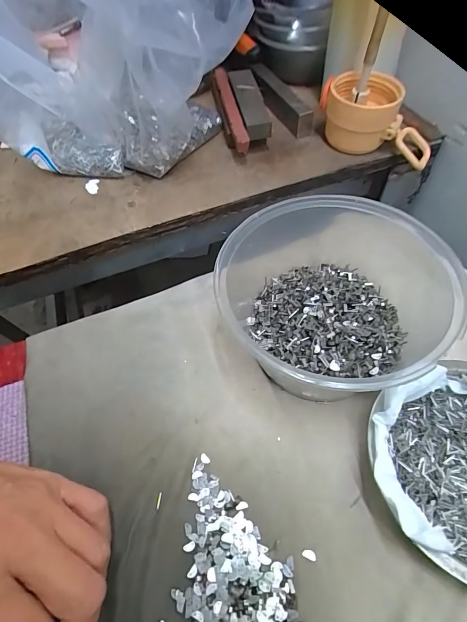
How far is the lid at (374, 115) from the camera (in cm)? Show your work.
Edge pixels: (326, 140), (426, 140)
Actual size ≈ 9.3 cm
Size in the image = 426 − 326 = 100 px
Focal length ≈ 360 px
Distance = focal length × actual size / size in the image = 360 × 9.3 / 100 = 33.5 cm
